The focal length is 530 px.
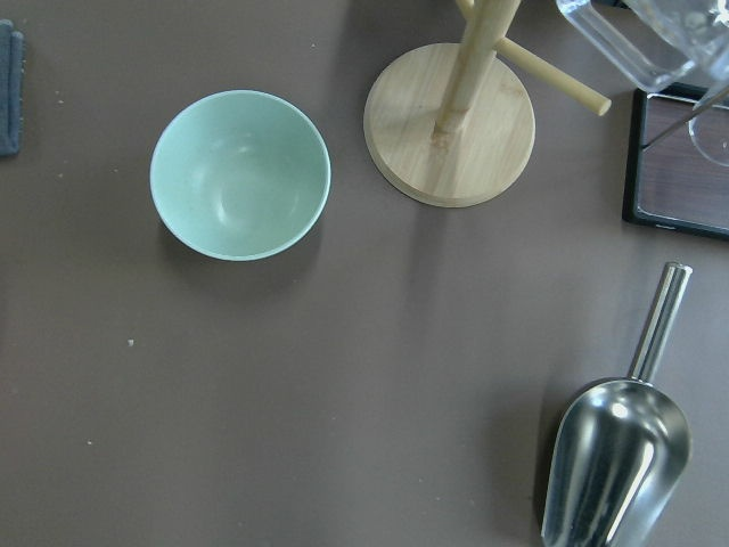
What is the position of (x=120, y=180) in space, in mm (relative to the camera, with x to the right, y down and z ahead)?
(-210, -78, 450)

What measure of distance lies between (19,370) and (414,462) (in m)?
0.32

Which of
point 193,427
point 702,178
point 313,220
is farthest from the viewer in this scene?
point 702,178

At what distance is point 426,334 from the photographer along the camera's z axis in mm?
434

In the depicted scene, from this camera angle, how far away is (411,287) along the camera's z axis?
0.44 meters

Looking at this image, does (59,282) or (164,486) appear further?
(59,282)

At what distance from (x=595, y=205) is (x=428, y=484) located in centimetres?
27.4

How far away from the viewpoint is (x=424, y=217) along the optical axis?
0.45 meters

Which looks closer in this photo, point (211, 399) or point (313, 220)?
point (313, 220)

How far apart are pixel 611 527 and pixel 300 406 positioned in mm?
253

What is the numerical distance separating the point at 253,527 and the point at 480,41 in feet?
1.25

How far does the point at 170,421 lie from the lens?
1.363ft

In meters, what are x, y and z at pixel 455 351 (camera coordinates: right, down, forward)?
(0.073, 0.065, 0.432)

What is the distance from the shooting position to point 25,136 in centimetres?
45.4

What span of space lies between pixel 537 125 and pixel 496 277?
0.14 m

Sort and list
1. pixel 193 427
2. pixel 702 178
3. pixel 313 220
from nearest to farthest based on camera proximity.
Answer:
pixel 313 220, pixel 193 427, pixel 702 178

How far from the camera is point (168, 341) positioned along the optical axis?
427 millimetres

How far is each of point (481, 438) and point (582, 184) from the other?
23.5 centimetres

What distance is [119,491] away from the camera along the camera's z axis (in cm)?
40.5

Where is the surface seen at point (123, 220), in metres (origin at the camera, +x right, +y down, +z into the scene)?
(-0.204, -0.043, 0.444)

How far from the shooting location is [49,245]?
17.25 inches

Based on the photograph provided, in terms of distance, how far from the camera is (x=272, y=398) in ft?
1.38

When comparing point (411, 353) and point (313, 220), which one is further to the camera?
point (411, 353)
